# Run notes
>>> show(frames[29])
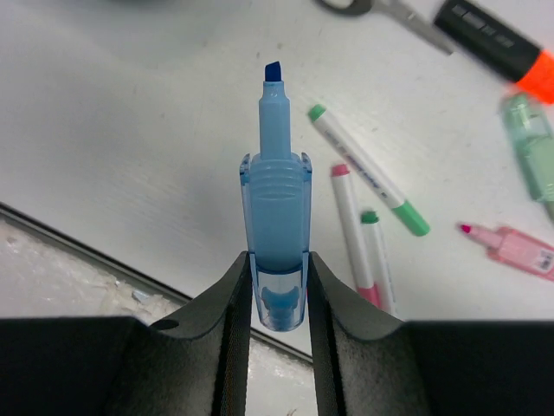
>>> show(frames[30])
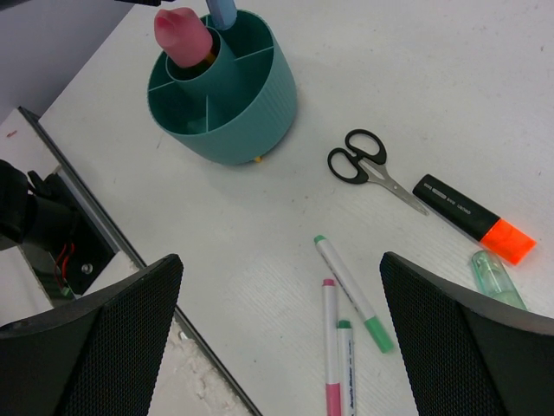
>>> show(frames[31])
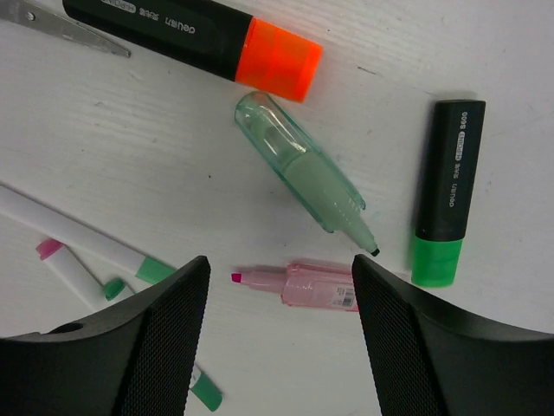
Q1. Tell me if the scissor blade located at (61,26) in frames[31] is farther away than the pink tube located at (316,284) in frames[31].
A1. no

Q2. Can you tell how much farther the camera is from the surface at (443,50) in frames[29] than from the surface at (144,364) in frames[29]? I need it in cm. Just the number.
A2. 19.8

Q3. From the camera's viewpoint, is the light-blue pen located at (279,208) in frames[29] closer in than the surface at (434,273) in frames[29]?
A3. yes

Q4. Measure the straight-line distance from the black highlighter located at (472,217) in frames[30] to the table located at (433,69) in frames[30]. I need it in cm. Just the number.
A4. 16.9

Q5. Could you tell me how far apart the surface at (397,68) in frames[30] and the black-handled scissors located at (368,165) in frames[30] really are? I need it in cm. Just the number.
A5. 11.9

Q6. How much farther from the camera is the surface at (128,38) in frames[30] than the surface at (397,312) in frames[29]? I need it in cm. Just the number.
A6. 29.5

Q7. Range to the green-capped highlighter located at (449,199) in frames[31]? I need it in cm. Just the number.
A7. 17.7

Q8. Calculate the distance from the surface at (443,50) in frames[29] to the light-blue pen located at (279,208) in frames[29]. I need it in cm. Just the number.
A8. 20.1

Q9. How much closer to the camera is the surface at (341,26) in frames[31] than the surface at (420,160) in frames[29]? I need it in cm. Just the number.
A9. 9.7

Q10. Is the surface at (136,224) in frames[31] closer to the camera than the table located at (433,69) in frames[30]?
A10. yes

